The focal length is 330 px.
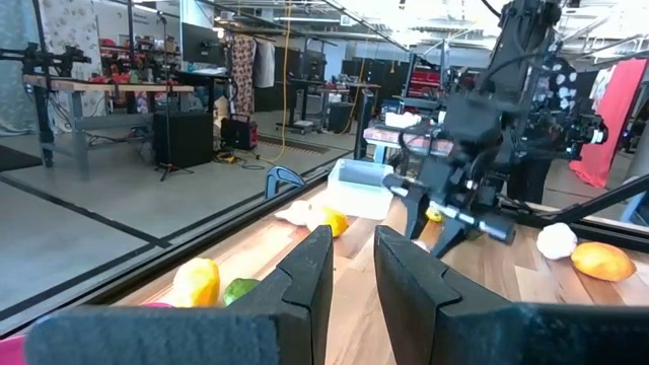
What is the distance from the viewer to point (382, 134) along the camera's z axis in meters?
1.836

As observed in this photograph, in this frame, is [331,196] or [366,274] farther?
[331,196]

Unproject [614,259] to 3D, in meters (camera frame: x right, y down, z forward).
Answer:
(0.422, 0.109, 0.477)

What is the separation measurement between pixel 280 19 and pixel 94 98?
284.6 cm

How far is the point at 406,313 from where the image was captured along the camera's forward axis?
0.074m

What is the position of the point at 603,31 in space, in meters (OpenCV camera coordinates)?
(3.478, -1.923, 4.078)

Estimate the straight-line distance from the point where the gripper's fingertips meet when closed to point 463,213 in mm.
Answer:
336

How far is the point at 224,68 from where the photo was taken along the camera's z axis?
4.099 m

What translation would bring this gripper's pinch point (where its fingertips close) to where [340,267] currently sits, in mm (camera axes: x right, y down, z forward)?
(9, 94, 343)

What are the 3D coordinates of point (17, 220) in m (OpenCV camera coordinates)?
(-2.056, 0.236, 2.164)

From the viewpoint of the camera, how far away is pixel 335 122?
569.0cm

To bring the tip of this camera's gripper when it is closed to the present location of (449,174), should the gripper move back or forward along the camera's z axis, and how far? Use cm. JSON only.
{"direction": "forward", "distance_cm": 28.4}

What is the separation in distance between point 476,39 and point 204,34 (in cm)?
369.3

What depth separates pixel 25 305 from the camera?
1468mm

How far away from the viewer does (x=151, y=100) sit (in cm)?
368.8

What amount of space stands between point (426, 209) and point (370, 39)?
502.3 cm

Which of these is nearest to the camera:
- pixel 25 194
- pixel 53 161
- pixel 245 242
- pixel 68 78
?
pixel 245 242

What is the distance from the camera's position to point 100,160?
3.482 meters

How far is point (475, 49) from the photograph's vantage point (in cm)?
470.0

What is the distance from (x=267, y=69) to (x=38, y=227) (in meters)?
3.272

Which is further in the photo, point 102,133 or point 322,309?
point 102,133

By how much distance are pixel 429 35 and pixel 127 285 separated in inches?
207.37

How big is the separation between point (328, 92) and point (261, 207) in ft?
15.998

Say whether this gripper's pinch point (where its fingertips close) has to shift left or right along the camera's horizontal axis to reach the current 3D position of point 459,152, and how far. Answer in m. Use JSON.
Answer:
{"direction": "right", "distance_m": 0.147}

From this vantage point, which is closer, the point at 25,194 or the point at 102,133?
the point at 25,194

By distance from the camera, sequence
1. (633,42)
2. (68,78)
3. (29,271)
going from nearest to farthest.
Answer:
(29,271) → (68,78) → (633,42)

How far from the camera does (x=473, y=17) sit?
4.600m
